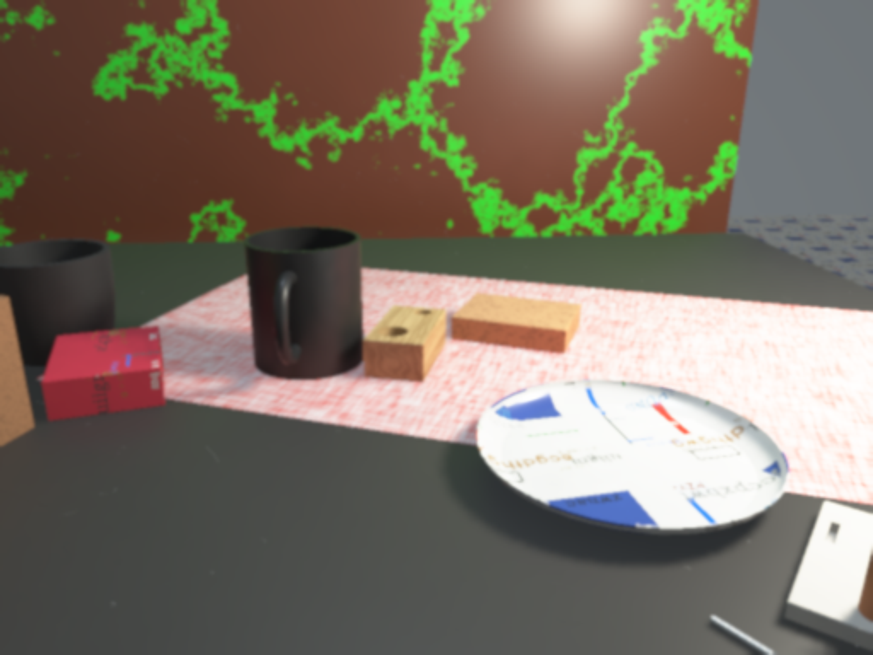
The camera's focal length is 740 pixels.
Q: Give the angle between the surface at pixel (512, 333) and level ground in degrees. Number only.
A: 89
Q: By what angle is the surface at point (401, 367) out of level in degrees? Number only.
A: 90
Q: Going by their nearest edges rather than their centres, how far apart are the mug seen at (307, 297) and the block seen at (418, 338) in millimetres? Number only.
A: 10
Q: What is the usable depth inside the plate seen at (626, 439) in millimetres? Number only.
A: 12
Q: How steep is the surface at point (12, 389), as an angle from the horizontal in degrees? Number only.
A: 90
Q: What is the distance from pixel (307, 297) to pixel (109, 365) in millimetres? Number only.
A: 143
